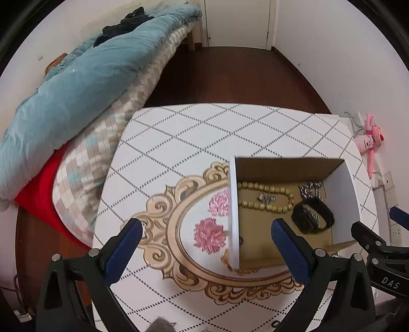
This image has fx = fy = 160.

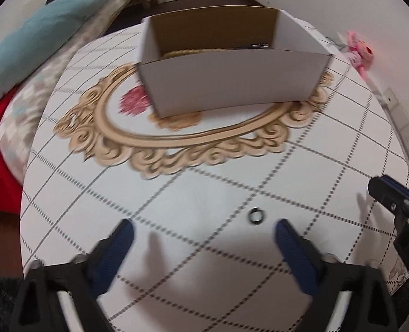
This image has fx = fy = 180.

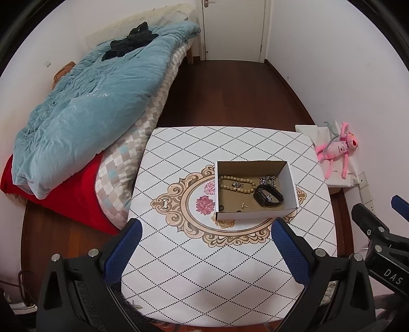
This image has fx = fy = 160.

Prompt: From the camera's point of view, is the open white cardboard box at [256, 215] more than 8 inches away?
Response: Yes

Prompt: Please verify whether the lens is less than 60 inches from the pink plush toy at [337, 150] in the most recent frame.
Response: Yes

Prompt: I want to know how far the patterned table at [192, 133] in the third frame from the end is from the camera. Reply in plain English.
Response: Somewhere near 11 inches.

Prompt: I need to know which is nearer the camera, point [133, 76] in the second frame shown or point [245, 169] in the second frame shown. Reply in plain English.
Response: It looks like point [245, 169] in the second frame shown is nearer.

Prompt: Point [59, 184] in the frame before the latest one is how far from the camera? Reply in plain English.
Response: About 6 inches from the camera.

